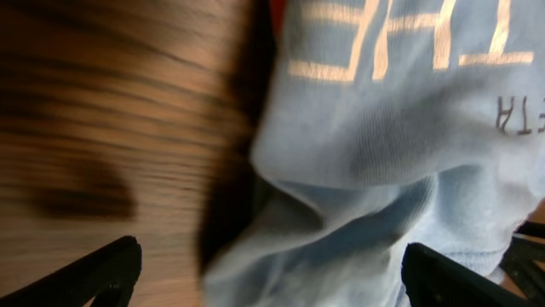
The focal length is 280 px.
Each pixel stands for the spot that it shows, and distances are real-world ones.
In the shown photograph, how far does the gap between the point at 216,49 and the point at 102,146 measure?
0.049 meters

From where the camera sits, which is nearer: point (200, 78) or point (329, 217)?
point (200, 78)

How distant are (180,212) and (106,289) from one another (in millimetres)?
38

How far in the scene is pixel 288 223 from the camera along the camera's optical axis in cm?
11.8

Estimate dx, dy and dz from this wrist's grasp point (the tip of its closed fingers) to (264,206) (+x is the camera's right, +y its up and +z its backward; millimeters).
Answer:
(-3, 10, -28)

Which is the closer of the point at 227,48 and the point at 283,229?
the point at 227,48

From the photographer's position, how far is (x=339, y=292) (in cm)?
13.5

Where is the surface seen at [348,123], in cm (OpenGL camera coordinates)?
(2.9, 1.2, -10.8)

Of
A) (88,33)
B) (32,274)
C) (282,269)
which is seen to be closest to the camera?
(88,33)

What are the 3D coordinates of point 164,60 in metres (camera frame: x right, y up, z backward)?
(-0.034, 0.029, -0.087)

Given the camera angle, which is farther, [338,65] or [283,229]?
[283,229]

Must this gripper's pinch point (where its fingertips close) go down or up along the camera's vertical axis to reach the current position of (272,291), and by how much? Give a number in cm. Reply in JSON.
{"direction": "down", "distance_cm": 3.4}

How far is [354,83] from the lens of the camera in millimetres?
100

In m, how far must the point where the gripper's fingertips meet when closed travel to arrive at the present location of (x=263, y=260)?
0.038

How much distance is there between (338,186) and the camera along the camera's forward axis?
117mm

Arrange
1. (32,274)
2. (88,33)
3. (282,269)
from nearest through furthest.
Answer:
1. (88,33)
2. (32,274)
3. (282,269)

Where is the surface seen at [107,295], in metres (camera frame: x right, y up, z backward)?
(-0.050, -0.042, -0.082)

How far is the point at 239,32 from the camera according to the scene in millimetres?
92

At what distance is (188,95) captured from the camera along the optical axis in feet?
0.309

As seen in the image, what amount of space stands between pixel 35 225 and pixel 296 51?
4.10 inches

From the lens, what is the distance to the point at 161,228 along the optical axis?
11.1 cm

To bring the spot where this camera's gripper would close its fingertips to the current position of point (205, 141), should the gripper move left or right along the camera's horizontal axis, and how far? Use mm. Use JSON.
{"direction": "left", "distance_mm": 25}

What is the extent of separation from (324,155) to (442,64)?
0.202 ft

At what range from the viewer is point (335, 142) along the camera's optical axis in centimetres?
11.0

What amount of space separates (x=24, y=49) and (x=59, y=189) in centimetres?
4.3

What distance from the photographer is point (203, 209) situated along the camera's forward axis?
0.116 meters

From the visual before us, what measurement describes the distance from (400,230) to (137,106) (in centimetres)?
11.8
